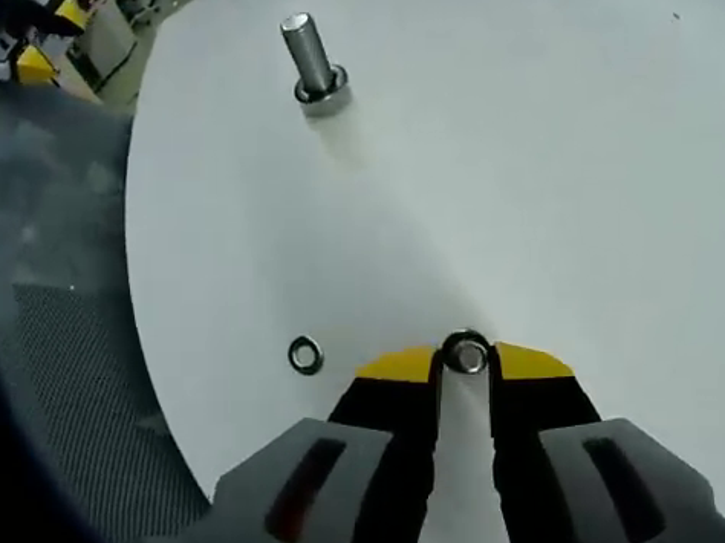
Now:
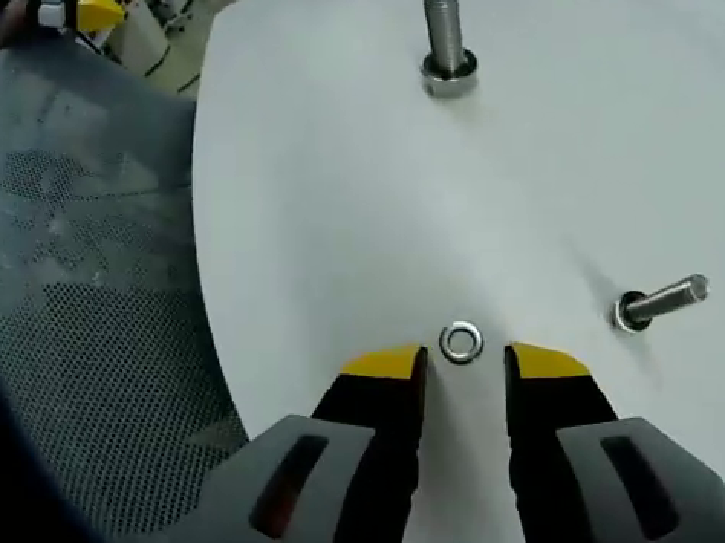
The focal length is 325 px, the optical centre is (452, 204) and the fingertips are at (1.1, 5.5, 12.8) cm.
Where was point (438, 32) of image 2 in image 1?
[301, 57]
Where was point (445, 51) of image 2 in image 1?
[311, 73]
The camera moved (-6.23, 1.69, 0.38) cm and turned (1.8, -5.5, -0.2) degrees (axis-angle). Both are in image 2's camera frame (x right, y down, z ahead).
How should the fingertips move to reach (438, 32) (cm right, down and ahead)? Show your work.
Same point in image 1: (301, 57)
Lens distortion: too large to triangulate
Depth by eye ≈ 16.4 cm
Right of the camera ≈ -0.8 cm
Down from the camera ≈ -9.6 cm
Offset = (right, down, depth) - fingertips = (-0.8, -9.6, 16.4) - (1.1, 5.5, 12.8) = (-1.9, -15.1, 3.6) cm
Is that point where the fingertips would close? no
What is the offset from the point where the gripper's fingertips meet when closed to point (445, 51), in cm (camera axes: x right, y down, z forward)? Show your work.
Same point in image 1: (311, 73)
Lens distortion: too large to triangulate
Depth by eye ≈ 17.5 cm
Right of the camera ≈ -0.4 cm
Down from the camera ≈ -9.0 cm
Offset = (right, down, depth) - fingertips = (-0.4, -9.0, 17.5) - (1.1, 5.5, 12.8) = (-1.5, -14.5, 4.7) cm
Is that point where the fingertips would close? no
